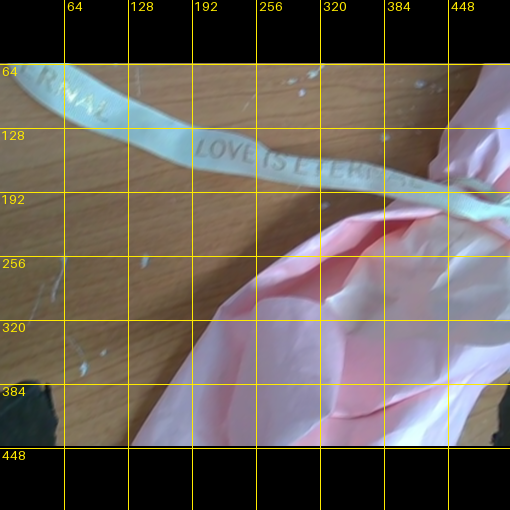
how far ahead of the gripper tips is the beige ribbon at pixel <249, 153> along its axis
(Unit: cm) Something like 16 centimetres.
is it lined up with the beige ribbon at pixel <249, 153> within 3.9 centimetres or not yes
